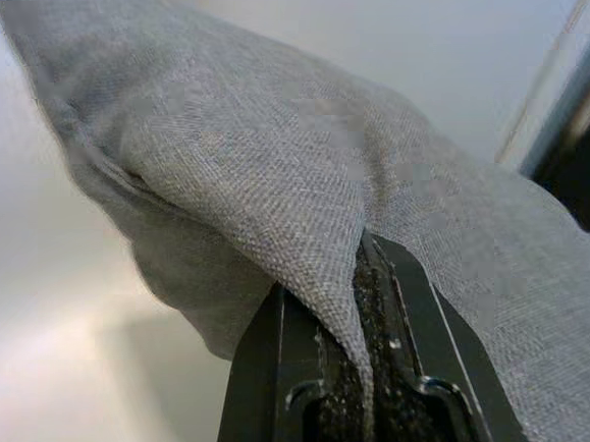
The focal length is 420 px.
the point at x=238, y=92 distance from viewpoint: 4.8 inches.
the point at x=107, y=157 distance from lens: 4.9 inches.
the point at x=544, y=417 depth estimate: 3.2 inches.
